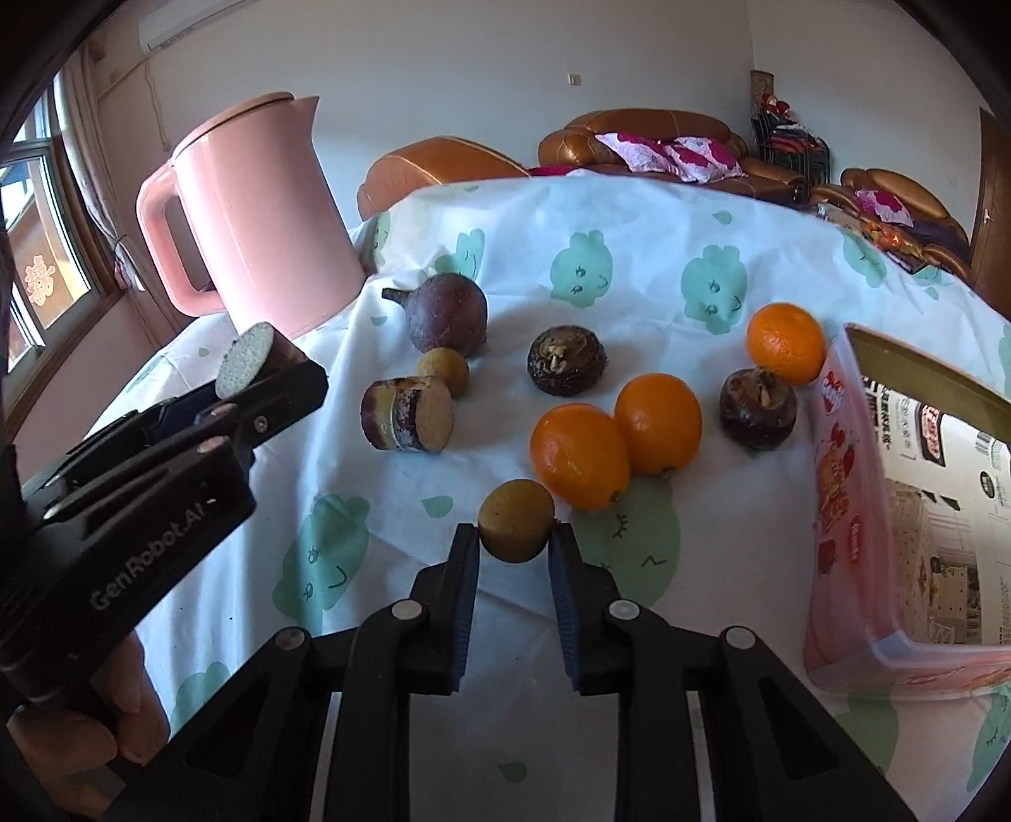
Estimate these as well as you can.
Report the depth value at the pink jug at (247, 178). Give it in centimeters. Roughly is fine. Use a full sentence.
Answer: The pink jug at (247, 178) lies at roughly 19 cm from the camera.
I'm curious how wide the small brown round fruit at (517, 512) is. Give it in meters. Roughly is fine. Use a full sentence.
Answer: The small brown round fruit at (517, 512) is approximately 0.02 m in width.
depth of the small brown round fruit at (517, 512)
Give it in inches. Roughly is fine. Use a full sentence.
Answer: The small brown round fruit at (517, 512) sits 4 in from the camera.
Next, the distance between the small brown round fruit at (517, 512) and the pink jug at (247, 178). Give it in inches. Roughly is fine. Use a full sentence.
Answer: The distance from the small brown round fruit at (517, 512) to the pink jug at (247, 178) is 12 in.
